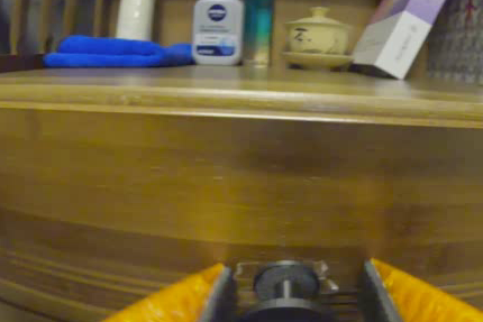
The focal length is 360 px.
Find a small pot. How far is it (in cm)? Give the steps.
Position in the image: (317, 36)
Edge pixels: (286, 29), (348, 31)
Apparent size = sqrt((348 - 286)^2 + (31 - 29)^2) = 62 px
True size: about 7.1 cm
Depth = focal length * true size / apparent size = 360 * 7.1 / 62 = 41.2 cm
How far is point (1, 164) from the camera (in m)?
0.126
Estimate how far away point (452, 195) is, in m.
0.136
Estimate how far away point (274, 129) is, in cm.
12.7
